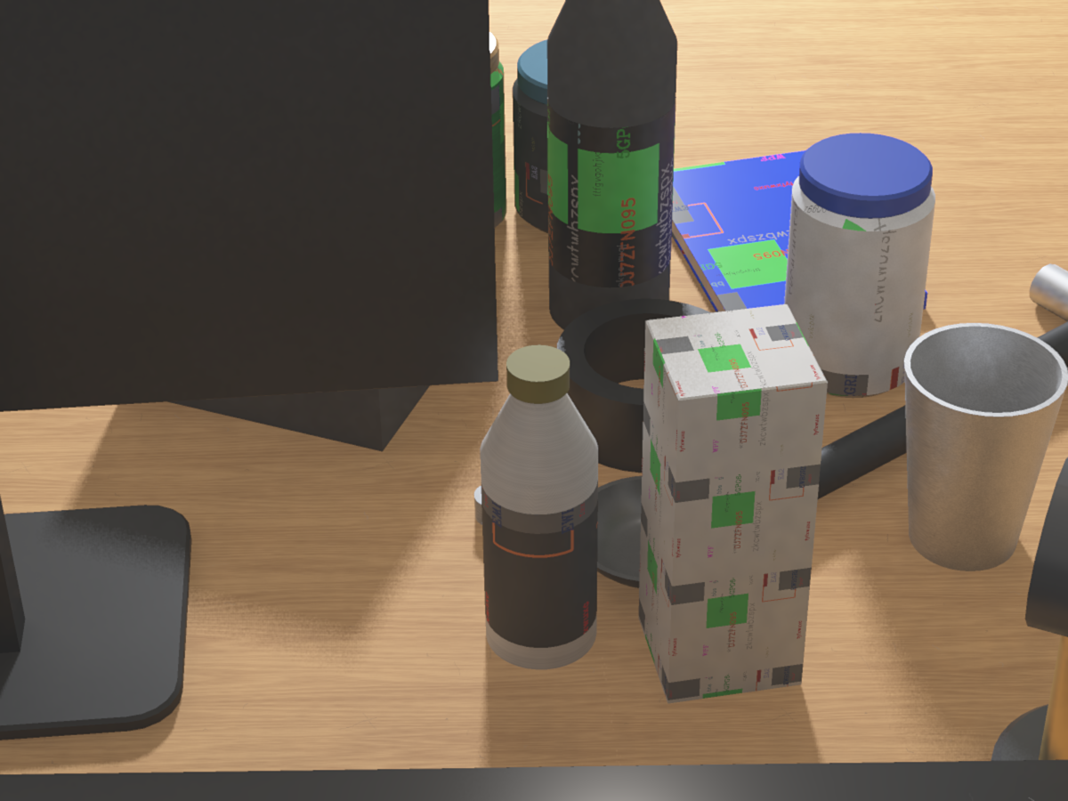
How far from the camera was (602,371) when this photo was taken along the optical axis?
128.4cm

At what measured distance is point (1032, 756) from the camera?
996 millimetres

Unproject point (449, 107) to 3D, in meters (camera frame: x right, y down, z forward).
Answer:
(-0.038, -0.131, 0.966)

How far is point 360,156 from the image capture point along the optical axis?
38.44 inches

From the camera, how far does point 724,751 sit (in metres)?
1.049

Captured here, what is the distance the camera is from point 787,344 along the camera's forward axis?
0.997 metres

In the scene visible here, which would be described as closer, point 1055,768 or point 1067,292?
point 1055,768

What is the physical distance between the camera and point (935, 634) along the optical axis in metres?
1.115

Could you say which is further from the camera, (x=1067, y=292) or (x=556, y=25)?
(x=1067, y=292)

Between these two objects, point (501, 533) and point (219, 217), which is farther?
point (501, 533)

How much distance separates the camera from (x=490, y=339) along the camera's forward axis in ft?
3.419

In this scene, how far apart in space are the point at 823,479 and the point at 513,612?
212 millimetres

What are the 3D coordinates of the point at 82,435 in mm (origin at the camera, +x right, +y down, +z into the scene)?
(-264, 21, 1261)

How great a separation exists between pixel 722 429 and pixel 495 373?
0.131 m

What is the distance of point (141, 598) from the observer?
1129 mm

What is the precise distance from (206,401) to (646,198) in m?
0.287

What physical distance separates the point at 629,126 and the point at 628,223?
66 millimetres
